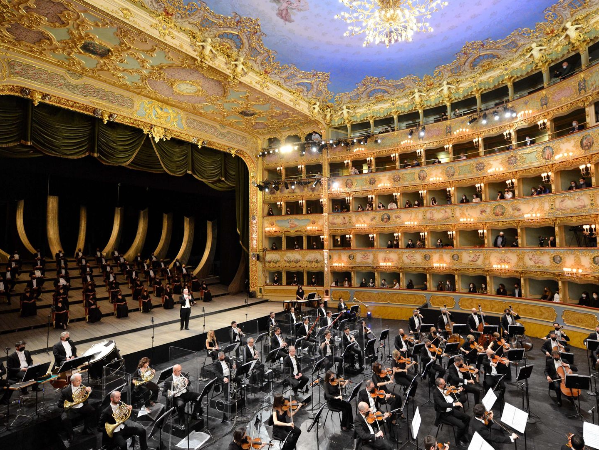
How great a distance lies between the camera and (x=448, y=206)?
17077 millimetres

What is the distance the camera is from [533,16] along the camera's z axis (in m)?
12.8

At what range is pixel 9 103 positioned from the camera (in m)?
13.9

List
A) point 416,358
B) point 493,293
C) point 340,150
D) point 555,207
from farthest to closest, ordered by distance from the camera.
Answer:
point 340,150 → point 493,293 → point 555,207 → point 416,358

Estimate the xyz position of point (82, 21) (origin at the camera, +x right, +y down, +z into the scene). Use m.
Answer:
(-7.14, -6.74, 11.86)

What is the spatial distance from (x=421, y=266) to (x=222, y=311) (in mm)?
10990

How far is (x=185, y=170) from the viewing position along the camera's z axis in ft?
64.4

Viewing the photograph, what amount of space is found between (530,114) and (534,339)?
10.1 m

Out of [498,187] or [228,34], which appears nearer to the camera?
[228,34]

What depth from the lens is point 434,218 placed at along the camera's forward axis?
57.6 feet

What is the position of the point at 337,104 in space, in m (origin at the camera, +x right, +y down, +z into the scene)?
(2.44, -7.38, 20.52)

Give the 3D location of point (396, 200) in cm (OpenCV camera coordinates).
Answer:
(587, -149, 1968)

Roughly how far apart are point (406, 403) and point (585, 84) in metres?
14.0

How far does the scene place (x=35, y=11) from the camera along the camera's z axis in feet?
37.0

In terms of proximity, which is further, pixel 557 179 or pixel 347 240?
pixel 347 240

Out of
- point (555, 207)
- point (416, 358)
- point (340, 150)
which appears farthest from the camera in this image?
point (340, 150)

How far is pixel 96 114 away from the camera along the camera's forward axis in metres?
15.8

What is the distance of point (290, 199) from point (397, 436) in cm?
1679

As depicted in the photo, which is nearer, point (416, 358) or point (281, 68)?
point (416, 358)

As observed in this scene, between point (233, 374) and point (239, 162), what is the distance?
16191 millimetres

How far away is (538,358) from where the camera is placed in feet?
36.7

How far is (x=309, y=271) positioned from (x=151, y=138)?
38.8 ft

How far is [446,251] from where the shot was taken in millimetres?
17068
